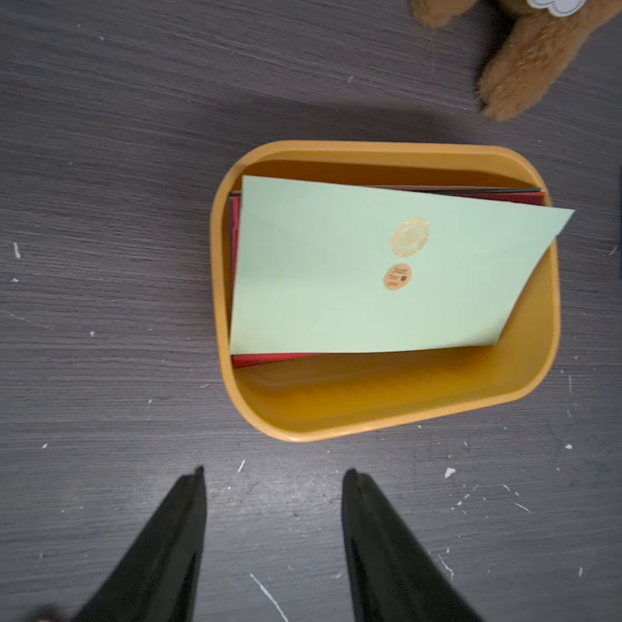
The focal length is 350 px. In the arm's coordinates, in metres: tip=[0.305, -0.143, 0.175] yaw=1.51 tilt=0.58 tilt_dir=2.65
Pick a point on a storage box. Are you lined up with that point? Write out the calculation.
Storage box: at (326, 396)
Spot straight below the gripper: (206, 386)
Gap right in the image ~ 0.079 m
Gap up in the image ~ -0.004 m
Image right, in the arm's axes = (cos(yaw), sin(yaw)) = (cos(1.51), sin(1.51)) = (0.061, 0.998)
Image up, in the arm's axes = (-sin(yaw), cos(yaw)) = (-0.998, 0.061)
Move = gap right * image right + gap up * image up = 0.079 * (0.061, 0.998) + (-0.004) * (-0.998, 0.061) = (0.009, 0.079) m
Goal = tip + move = (0.305, -0.143) + (0.009, 0.079) = (0.314, -0.064) m
Length of the move = sqrt(0.009**2 + 0.079**2) = 0.080 m
Lined up (within 0.02 m)? 0.080 >= 0.02, so no
